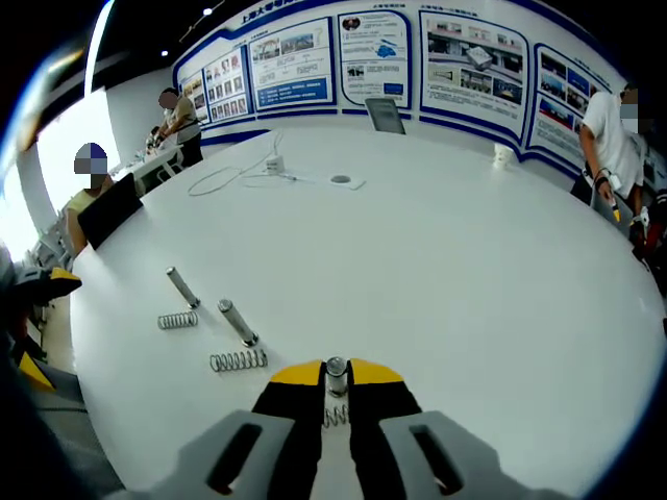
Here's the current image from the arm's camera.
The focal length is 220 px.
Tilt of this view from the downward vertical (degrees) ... 49
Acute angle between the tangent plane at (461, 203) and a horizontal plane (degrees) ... 0
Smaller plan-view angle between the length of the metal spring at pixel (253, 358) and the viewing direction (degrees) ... 78
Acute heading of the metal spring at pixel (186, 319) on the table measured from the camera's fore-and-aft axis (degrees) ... 79
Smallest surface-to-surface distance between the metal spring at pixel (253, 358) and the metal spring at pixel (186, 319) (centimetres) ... 4.7
